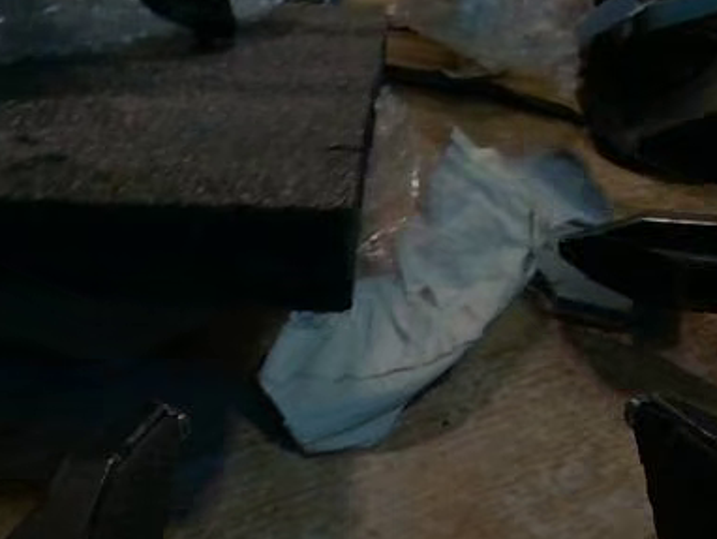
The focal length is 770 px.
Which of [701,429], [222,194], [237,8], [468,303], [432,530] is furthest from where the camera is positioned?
[237,8]

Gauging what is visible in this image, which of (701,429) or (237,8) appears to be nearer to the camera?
(701,429)

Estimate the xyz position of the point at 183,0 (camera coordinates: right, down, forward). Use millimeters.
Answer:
(-55, -84, 248)

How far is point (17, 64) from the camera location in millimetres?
204

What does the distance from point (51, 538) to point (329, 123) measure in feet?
0.356

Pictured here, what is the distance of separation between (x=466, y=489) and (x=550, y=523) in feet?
0.062

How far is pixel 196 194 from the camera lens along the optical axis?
119 millimetres

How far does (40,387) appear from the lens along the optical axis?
0.180 metres

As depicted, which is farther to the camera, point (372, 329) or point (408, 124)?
point (408, 124)

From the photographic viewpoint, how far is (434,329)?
199 millimetres

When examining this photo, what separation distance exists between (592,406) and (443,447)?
4.3 cm

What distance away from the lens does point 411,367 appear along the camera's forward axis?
7.40 inches

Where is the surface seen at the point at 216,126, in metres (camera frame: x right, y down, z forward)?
(-0.028, -0.029, 0.157)

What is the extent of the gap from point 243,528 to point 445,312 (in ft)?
0.266

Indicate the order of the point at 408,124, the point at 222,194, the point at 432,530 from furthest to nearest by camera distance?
the point at 408,124 → the point at 432,530 → the point at 222,194

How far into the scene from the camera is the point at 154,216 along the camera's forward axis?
116 millimetres

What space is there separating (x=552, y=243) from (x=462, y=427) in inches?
3.67

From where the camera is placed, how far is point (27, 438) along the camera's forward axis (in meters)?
0.167

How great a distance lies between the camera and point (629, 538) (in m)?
0.157

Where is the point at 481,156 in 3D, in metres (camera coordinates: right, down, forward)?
(0.037, -0.034, 0.234)

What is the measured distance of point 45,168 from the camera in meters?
0.130

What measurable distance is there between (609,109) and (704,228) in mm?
157

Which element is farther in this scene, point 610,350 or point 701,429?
point 610,350
